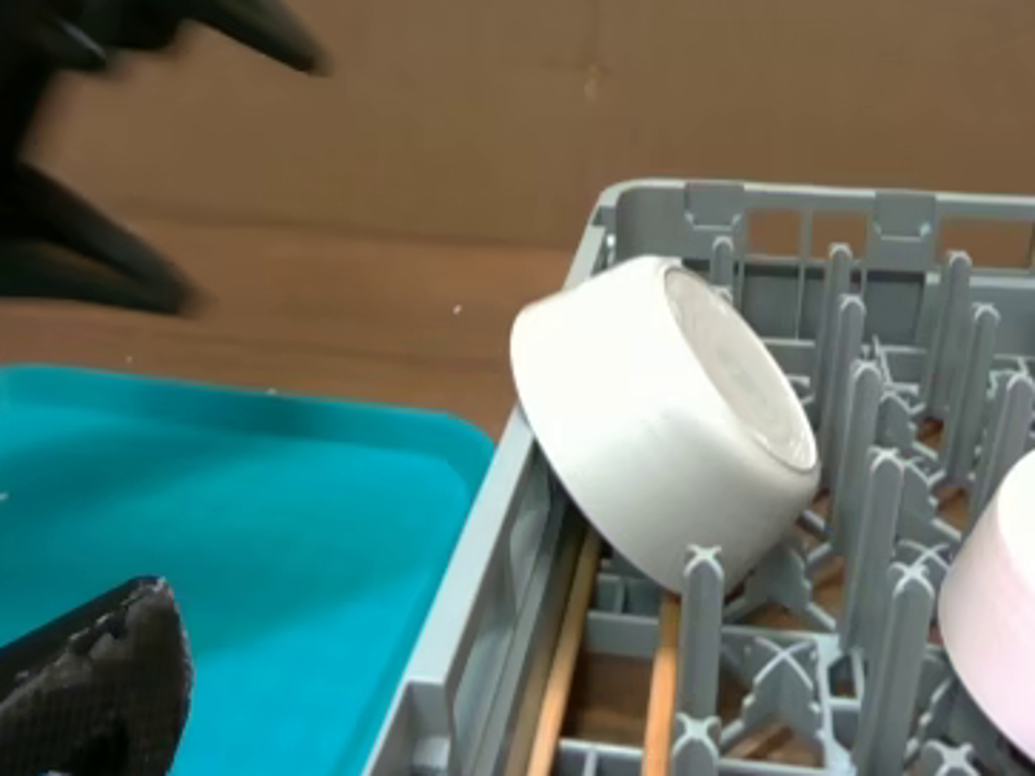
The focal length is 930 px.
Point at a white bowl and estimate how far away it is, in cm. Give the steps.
Location: (665, 412)
Endpoints: (577, 290), (760, 555)
Apparent span = √((760 − 577)² + (555 − 290)²) = 322 px
Actual span ≈ 10.0 cm
Distance = focal length × actual span / apparent span = 930 × 10.0 / 322 = 28.9 cm
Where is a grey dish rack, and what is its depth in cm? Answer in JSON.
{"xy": [967, 340], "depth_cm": 40.5}
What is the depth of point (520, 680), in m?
0.251
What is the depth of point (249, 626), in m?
0.337
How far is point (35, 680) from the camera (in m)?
0.072
